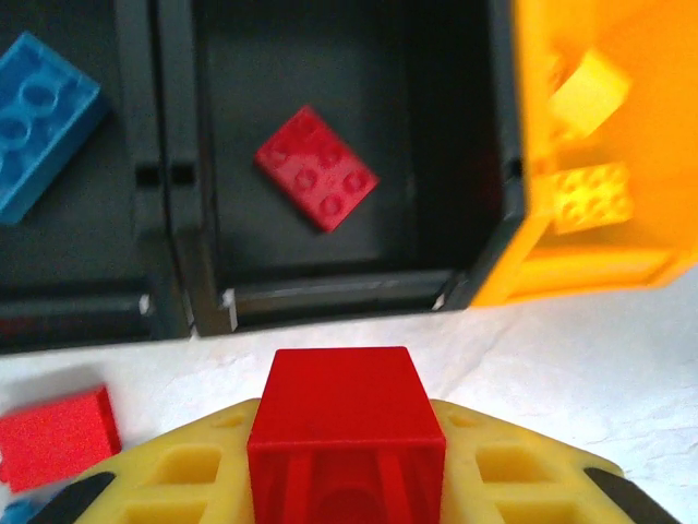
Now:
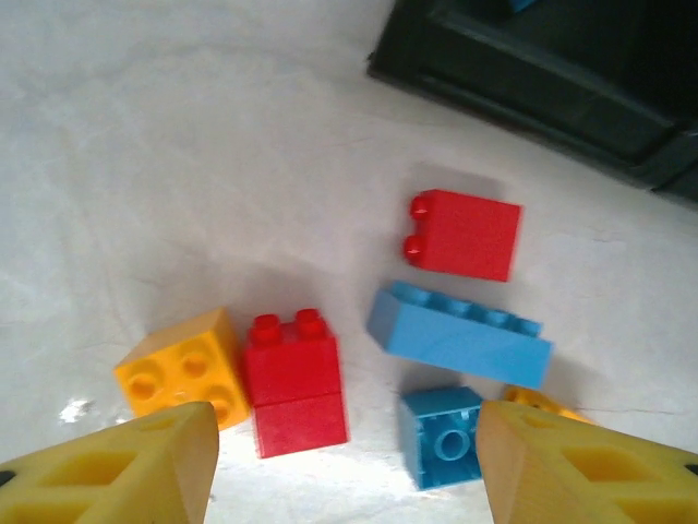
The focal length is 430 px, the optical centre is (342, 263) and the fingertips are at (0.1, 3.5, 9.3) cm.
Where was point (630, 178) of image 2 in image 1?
[167, 339]
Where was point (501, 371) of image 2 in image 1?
out of view
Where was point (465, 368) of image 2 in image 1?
out of view
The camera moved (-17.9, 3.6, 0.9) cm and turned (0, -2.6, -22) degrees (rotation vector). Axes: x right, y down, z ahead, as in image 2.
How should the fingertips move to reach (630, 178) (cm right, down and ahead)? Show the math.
Same point in image 1: (167, 339)
Lens distortion: small
Corrected for the turn = (167, 339) rotated by (0, 2.6, 22) degrees = (174, 271)
Disparity in x = 174 − 630 = -456 px
Pixels from centre = 174 − 342 = -168 px
Depth = (focal length × move right − pixels from centre × move ahead) / disparity = (430 × (-17.9) − (-168) × 0.9) / (-456) = (-7697 − (-151.2)) / (-456) = -7545.8 / (-456) = 16.5 cm
Right of the camera ≈ 11.2 cm
Down from the camera ≈ -3.3 cm
From the fingertips = (right, down, depth) − fingertips = (11.2, -3.3, 16.5) − (0.1, 3.5, 9.3) = (11.1, -6.8, 7.2) cm
Would closing now pinch that exact spot? no
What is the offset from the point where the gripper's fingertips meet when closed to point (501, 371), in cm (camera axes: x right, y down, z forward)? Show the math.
Same point in image 1: out of view, so can't triangulate
Depth by eye ≈ 15.8 cm
Right of the camera = (x − centre x) × depth / focal length = (501 − 342) × 15.8 / 430 = 5.8 cm
Down from the camera = (y − centre y) × depth / focal length = (371 − 263) × 15.8 / 430 = 4.0 cm
From the fingertips = (right, down, depth) − fingertips = (5.8, 4.0, 15.8) − (0.1, 3.5, 9.3) = (5.7, 0.5, 6.5) cm
Would closing now pinch that exact spot? no
